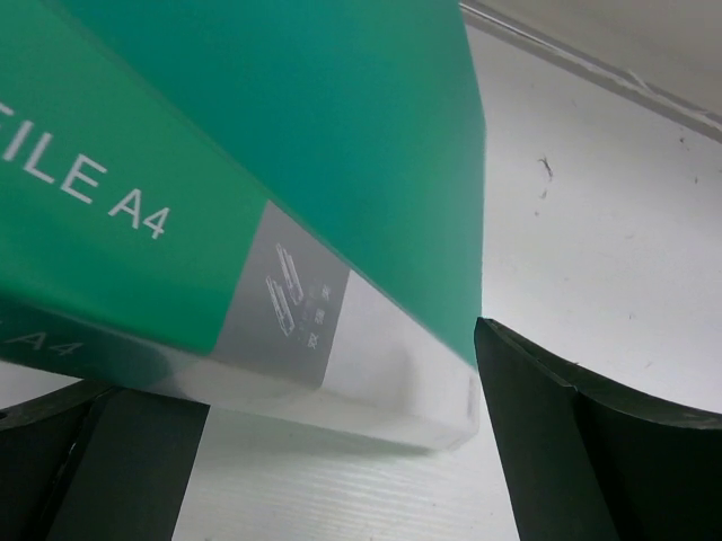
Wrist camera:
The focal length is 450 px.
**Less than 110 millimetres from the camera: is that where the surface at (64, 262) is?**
yes

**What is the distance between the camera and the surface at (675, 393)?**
It's roughly 36.4 centimetres from the lens.

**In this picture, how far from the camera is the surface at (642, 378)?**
36.0 centimetres.

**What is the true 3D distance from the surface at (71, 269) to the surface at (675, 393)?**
43.6 centimetres or so.

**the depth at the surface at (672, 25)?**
It's roughly 41.7 centimetres from the lens.

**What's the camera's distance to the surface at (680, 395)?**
Somewhere near 36.5 centimetres.

